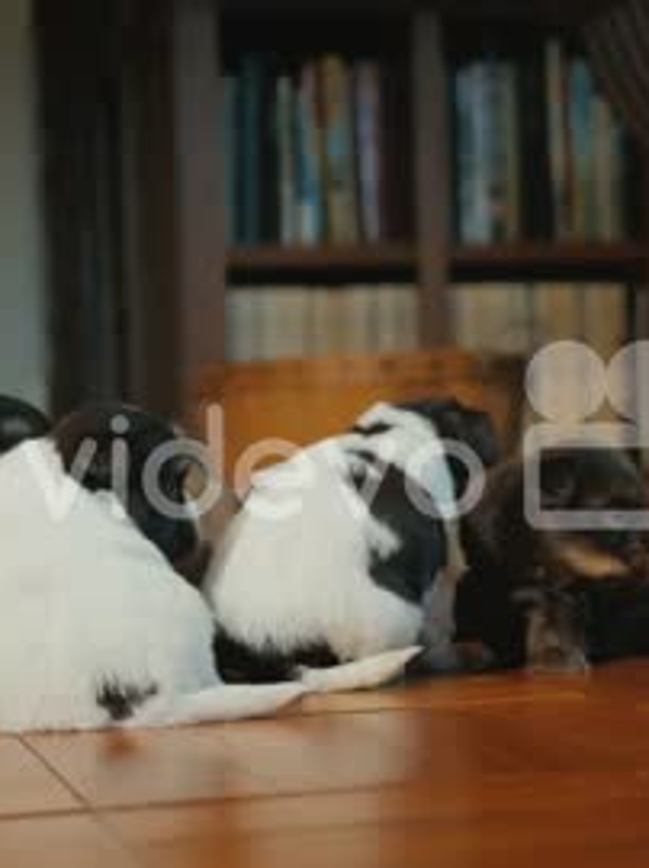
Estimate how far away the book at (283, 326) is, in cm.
306.1
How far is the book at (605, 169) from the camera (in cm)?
324.4
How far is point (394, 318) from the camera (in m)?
3.111
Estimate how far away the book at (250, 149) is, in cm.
307.8
